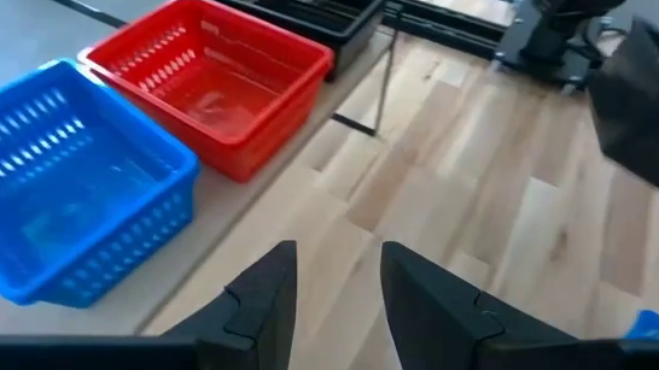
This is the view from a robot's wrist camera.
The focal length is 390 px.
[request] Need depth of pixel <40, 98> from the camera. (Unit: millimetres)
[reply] 265mm
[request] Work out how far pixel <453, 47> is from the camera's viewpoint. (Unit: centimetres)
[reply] 65.5cm
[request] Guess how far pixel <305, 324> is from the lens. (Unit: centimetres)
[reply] 38.0cm
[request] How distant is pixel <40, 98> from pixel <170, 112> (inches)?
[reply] 4.0in
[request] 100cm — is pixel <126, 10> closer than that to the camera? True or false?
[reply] False
